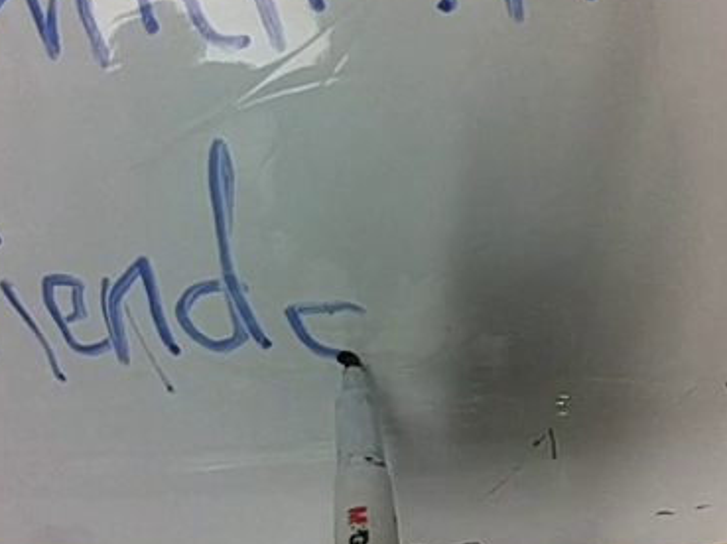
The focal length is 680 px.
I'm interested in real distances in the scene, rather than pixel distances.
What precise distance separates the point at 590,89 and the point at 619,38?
11mm

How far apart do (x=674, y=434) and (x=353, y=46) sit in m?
0.12

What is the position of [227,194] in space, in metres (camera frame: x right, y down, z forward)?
(-0.026, -0.015, 0.128)

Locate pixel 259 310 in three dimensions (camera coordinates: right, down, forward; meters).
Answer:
(-0.022, 0.008, 0.139)

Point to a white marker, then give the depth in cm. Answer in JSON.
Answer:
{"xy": [365, 511], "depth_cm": 10.4}

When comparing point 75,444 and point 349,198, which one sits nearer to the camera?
point 349,198

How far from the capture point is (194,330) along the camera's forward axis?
0.467 feet

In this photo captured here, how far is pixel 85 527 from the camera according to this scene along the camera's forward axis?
0.18m

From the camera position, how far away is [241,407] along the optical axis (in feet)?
0.50

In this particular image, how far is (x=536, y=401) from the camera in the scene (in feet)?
0.48

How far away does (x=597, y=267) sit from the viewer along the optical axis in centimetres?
13.1

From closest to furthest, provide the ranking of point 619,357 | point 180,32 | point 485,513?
point 180,32, point 619,357, point 485,513

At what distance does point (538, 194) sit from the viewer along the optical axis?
0.12 m

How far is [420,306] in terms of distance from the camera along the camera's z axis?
0.450 feet

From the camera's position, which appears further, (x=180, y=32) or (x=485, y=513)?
(x=485, y=513)

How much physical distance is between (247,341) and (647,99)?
0.309ft

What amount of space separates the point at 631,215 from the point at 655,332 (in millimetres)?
29

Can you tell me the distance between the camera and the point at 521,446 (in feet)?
0.50
